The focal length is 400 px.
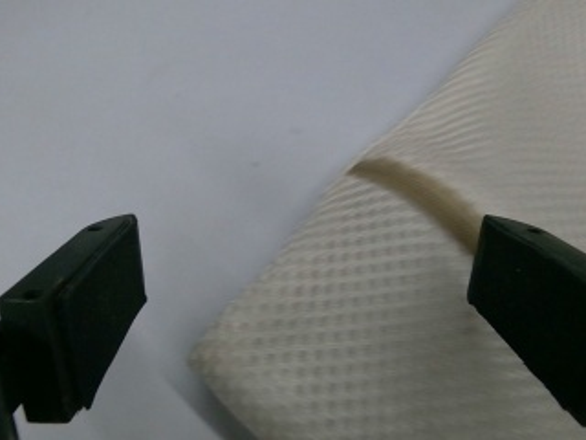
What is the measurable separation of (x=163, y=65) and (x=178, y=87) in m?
0.017

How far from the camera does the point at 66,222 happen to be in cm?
14.3

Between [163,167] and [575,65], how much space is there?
190 mm

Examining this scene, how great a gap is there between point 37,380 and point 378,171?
124 millimetres

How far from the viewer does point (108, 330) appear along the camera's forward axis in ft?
0.262

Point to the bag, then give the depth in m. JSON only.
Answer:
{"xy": [394, 310], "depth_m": 0.130}

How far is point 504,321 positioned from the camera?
0.089 metres

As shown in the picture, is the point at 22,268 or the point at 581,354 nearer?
the point at 581,354

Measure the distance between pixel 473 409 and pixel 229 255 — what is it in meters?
0.088

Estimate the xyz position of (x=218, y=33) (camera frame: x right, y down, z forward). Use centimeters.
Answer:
(-3.7, -9.3, 19.6)

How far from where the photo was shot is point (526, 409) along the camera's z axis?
11.6 centimetres

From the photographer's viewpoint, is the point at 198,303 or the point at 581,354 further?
the point at 198,303

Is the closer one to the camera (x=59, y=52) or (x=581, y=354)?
(x=581, y=354)

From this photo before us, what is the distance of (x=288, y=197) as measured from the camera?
0.150 m

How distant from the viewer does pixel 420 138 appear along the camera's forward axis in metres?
0.165

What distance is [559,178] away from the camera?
157 millimetres

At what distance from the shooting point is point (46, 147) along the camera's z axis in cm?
16.0

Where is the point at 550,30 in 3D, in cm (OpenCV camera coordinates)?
(12.5, -9.3, 20.0)
